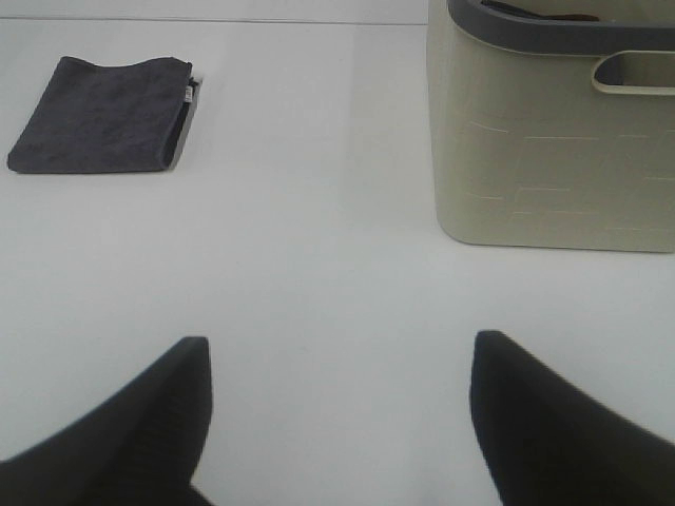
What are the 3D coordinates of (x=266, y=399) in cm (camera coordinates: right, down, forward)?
(-5.0, 11.4, 36.7)

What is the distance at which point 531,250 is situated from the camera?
0.445 meters

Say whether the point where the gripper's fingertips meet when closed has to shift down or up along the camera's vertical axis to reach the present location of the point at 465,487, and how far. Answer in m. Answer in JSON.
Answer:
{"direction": "down", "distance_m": 0.125}

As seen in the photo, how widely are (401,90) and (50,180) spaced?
37.2 centimetres

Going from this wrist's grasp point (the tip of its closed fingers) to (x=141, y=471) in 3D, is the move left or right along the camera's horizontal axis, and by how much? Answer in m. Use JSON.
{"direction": "left", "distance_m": 0.030}

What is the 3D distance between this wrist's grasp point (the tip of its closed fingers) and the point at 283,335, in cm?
28.4

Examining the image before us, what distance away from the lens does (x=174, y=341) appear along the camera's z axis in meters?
0.396

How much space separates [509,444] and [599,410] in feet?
0.069

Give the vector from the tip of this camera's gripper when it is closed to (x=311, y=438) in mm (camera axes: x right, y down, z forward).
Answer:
(-17, 103, 229)

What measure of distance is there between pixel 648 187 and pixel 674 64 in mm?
93

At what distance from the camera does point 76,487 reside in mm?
63

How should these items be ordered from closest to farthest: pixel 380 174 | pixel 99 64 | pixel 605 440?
pixel 605 440
pixel 380 174
pixel 99 64

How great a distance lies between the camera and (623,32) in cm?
28.3

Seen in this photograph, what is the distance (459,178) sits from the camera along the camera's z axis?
0.394 metres

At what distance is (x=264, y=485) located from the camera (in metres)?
0.332

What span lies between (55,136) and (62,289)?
0.617 ft

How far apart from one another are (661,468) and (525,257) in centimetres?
39.0

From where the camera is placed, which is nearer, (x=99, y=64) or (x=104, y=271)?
(x=104, y=271)

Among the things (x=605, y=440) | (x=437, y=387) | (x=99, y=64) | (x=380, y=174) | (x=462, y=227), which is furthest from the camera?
(x=99, y=64)

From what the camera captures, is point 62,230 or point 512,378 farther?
point 62,230

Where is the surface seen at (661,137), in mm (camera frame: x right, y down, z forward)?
(205, -62, 337)

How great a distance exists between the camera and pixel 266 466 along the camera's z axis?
339 mm

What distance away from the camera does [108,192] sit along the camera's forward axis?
0.495m

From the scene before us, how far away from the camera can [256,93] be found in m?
0.591

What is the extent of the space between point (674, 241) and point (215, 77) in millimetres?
485

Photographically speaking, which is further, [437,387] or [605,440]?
[437,387]

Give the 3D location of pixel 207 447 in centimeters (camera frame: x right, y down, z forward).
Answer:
(-8.5, 13.9, 34.7)
